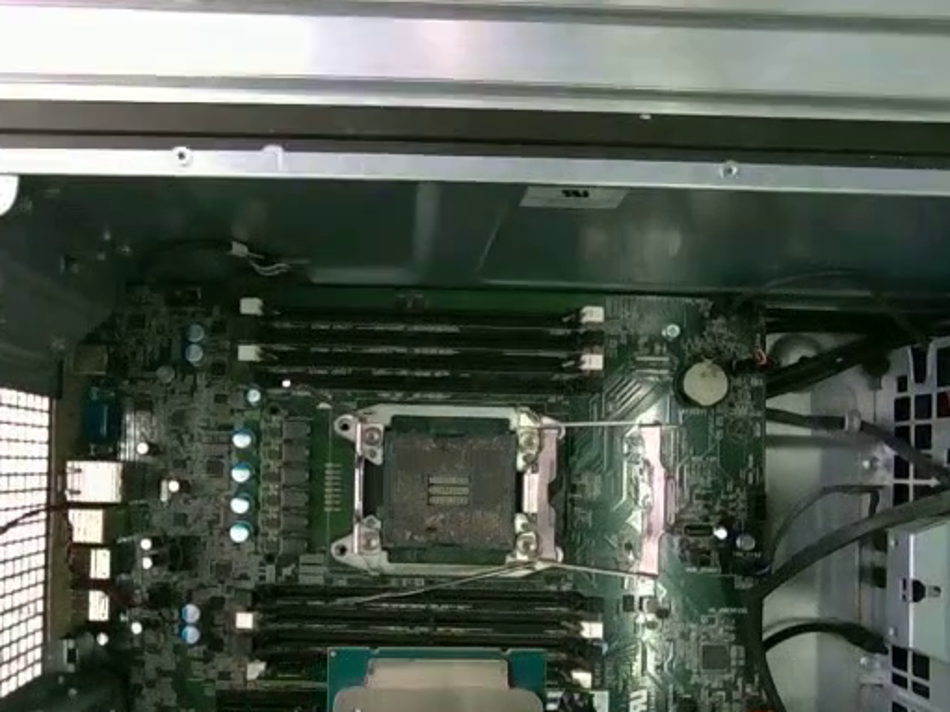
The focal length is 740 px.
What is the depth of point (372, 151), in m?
0.184
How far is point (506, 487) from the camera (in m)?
0.329
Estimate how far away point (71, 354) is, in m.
0.308
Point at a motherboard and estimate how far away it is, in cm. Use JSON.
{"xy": [488, 467], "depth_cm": 33.0}
